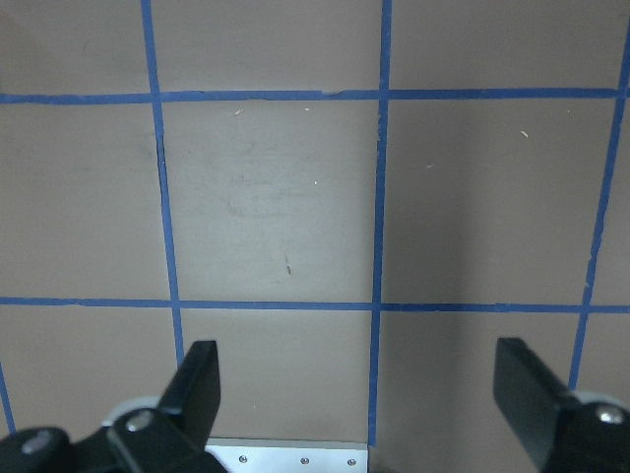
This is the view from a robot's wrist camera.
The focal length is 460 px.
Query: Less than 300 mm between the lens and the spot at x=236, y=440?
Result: No.
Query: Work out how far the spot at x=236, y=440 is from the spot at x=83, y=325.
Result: 243 mm.
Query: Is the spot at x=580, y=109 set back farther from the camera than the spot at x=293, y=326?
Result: No.
